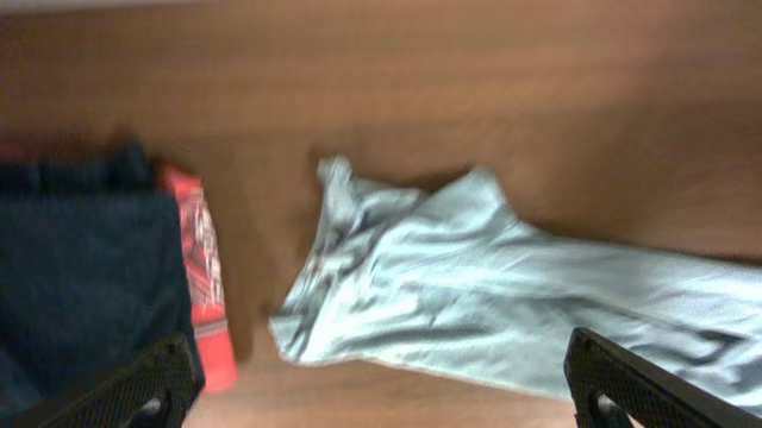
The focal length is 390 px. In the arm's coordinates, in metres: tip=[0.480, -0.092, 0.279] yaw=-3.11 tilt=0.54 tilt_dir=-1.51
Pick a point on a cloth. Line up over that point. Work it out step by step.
Cloth: at (445, 291)
Going straight down, the gripper lands at: (384, 277)
Offset right in the image ≈ 0.058 m
Offset up in the image ≈ -0.015 m
Image right, in the arm's axes = (cos(yaw), sin(yaw)) = (cos(-3.11), sin(-3.11)) = (-1.000, -0.032)
Image up, in the arm's axes = (-sin(yaw), cos(yaw)) = (0.032, -1.000)
Move = offset right × image right + offset up × image up = 0.058 × (-1.000, -0.032) + (-0.015) × (0.032, -1.000) = (-0.058, 0.013) m
Target = tip + move = (0.480, -0.092) + (-0.058, 0.013) = (0.422, -0.079) m
Length of the move = √((-0.058)² + 0.013²) = 0.059 m
Lined up already (within 0.02 m)? 0.059 ≥ 0.02, so no
